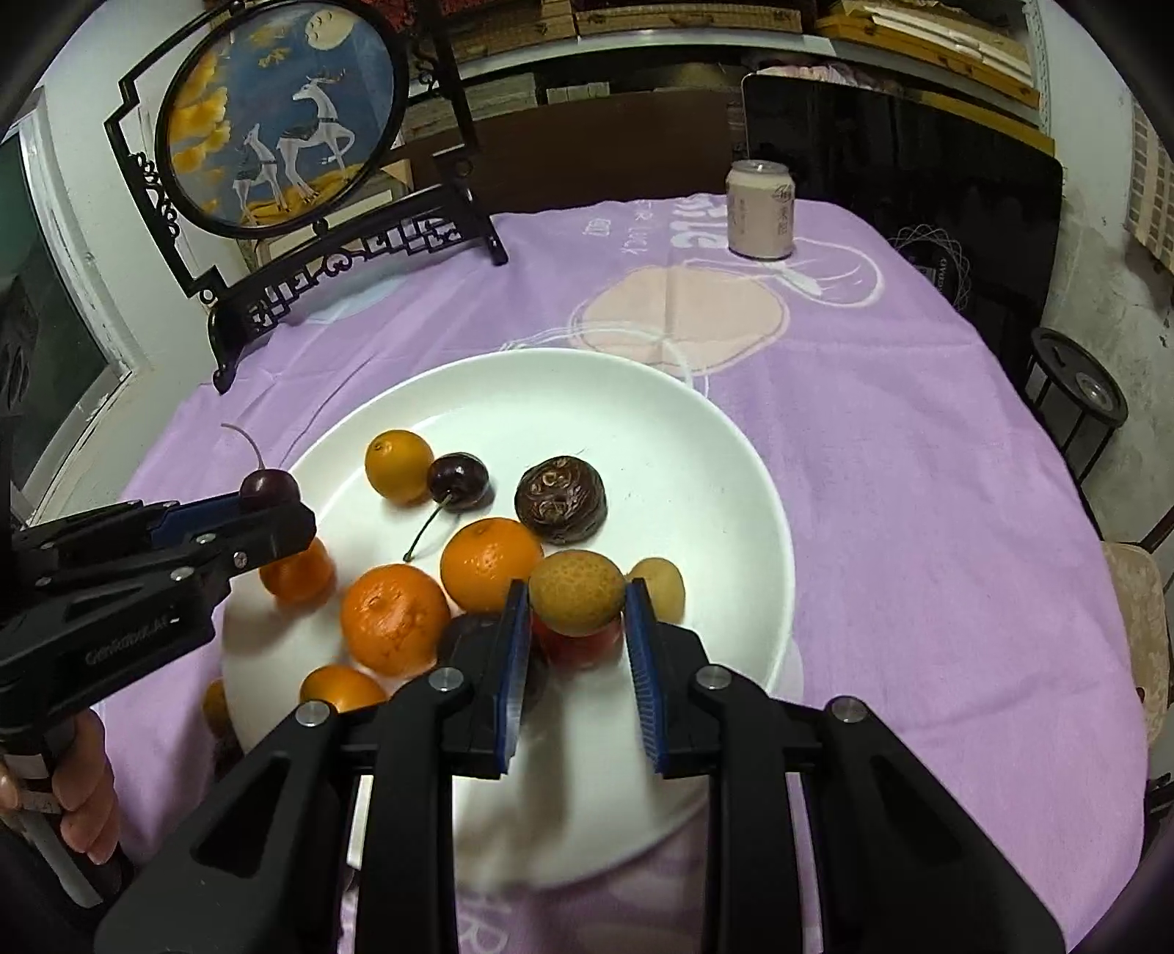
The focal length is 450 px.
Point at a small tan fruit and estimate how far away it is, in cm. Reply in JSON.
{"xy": [577, 588], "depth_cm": 11.3}
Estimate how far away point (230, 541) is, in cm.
10.8
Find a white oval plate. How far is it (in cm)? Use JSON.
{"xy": [580, 803], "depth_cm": 12.1}
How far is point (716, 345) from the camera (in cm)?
27.6
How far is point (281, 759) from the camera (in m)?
0.05
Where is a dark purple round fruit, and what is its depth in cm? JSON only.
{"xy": [458, 478], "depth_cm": 20.1}
